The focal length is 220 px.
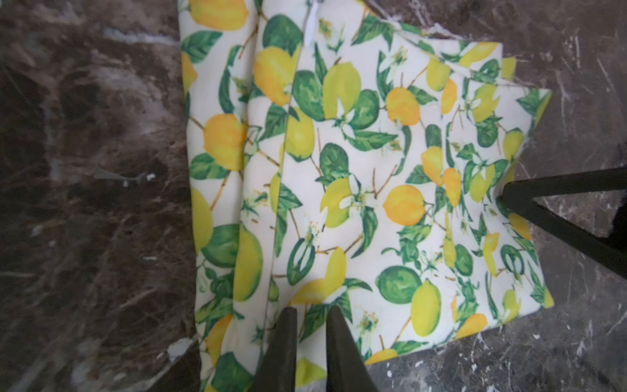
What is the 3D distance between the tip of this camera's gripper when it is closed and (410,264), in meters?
0.059

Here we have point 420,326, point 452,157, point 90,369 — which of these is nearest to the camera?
point 90,369

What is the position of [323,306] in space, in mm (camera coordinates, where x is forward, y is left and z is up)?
(102, -6, -48)

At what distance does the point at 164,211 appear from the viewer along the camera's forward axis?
0.315ft

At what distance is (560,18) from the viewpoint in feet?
0.815

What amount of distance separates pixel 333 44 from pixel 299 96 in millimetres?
30

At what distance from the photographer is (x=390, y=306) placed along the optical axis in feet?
0.358

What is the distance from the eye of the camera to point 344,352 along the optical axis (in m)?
0.069

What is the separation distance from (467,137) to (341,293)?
0.414 ft

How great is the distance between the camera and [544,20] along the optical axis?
0.769ft

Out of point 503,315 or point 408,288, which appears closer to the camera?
point 408,288

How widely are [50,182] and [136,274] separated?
45 mm

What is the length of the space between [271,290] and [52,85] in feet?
0.371

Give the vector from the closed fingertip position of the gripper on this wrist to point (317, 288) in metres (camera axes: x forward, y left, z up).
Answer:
(0.007, -0.004, 0.011)

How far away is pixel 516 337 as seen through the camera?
18.3 cm

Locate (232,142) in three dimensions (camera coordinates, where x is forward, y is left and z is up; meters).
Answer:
(0.091, 0.032, 0.021)

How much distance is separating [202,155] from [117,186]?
0.124 feet

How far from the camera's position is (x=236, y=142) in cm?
9.1

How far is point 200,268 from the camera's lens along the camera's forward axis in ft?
0.295

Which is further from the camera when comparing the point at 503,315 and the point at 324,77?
the point at 503,315

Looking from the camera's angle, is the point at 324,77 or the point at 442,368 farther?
the point at 442,368

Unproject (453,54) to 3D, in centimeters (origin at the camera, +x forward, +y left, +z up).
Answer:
(13.9, -9.0, 8.4)

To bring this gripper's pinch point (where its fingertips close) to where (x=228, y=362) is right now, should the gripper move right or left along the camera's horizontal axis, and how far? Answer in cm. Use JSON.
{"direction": "left", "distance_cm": 3.1}

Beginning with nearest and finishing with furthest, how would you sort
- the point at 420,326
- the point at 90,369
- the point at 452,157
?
the point at 90,369 → the point at 420,326 → the point at 452,157

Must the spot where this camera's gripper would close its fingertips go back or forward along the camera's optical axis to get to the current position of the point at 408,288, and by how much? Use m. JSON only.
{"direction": "forward", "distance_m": 0.018}

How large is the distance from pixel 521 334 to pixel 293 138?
0.245m

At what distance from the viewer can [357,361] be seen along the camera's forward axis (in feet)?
0.218
